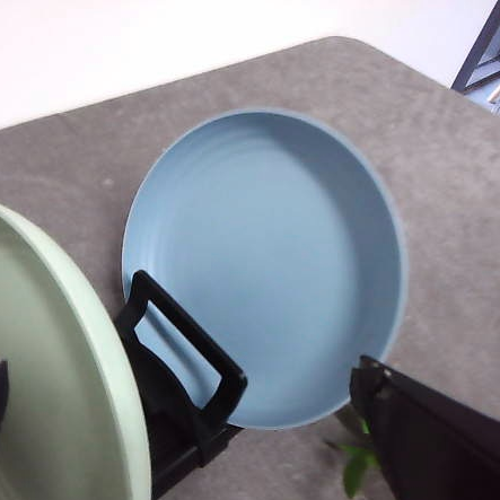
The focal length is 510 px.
Please estimate the fingertips' distance from the rack at pixel (227, 397). (in centimetres)
About 19.5 cm.

Am I to the right of the green plate at pixel (7, 340), meaning I should slide left? Reply YES or NO.
YES.

Along the approach direction, how far must the gripper still advance to reach the green plate at pixel (7, 340) (centimetres)?
About 10.3 cm.

